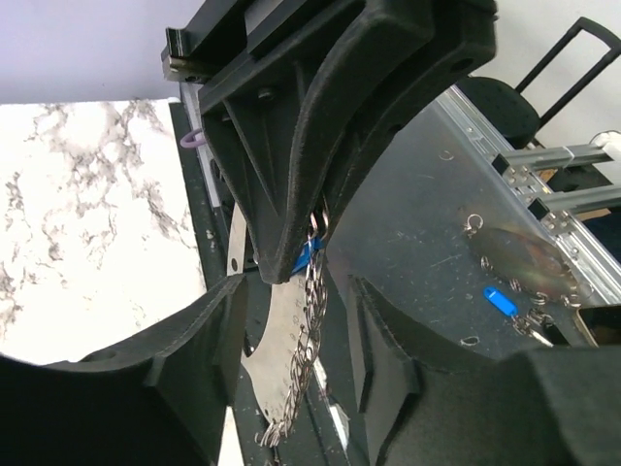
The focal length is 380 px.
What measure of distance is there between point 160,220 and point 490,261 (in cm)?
46.1

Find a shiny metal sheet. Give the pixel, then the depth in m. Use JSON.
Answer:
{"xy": [437, 222], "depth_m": 0.580}

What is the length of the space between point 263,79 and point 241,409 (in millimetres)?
339

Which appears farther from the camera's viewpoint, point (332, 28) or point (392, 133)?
point (392, 133)

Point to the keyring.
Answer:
(313,291)

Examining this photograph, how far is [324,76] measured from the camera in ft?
0.328

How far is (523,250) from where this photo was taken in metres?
0.577

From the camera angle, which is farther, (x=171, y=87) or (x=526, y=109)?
(x=526, y=109)

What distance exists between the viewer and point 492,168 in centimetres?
69.4

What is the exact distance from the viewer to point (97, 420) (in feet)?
0.174

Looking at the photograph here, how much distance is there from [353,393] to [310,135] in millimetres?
343

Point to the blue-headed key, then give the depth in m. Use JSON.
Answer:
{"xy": [306, 254], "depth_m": 0.160}

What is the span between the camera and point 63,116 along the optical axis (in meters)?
0.571

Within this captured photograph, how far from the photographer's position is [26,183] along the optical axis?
0.484 metres

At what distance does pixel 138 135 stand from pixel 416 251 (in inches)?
17.71

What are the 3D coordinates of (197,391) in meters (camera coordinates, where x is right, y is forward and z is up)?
(-0.026, 0.086, -0.035)

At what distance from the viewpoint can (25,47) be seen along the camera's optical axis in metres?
0.542

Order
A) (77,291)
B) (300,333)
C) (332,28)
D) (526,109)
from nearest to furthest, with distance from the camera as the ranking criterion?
(332,28)
(300,333)
(77,291)
(526,109)

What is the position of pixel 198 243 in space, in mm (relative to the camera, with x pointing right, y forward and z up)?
(-145, 479, -7)

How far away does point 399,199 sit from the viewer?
1.952ft
